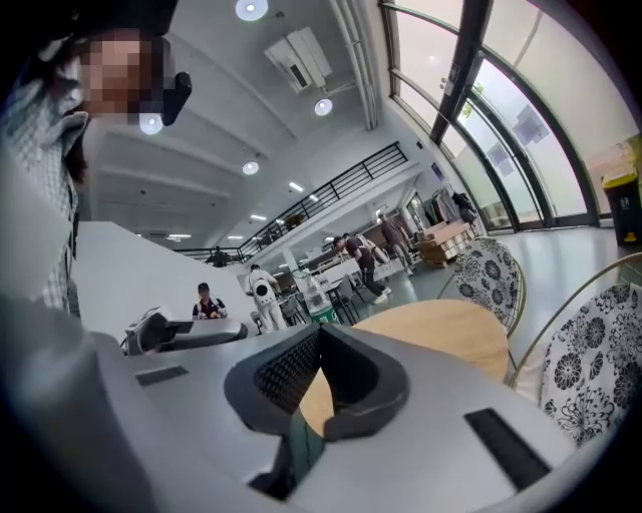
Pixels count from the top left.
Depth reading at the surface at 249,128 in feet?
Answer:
10.8
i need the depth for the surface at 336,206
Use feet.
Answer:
13.9
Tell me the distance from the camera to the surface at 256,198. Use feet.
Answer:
16.2
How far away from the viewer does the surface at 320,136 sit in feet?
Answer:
13.5
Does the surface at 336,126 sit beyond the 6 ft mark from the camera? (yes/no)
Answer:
yes
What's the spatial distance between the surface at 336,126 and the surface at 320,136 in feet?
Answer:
2.0
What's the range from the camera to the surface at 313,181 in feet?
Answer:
15.2
